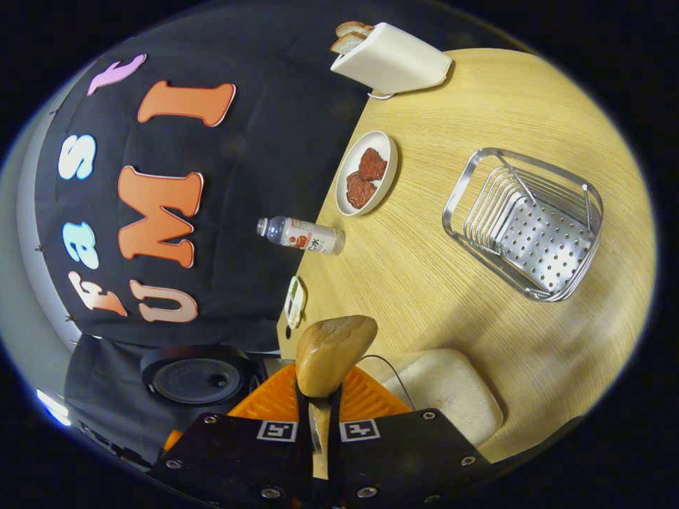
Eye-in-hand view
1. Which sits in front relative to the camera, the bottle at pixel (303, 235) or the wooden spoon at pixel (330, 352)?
wooden spoon
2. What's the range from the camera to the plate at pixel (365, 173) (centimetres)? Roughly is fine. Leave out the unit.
44
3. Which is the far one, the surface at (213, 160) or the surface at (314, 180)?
surface at (314, 180)
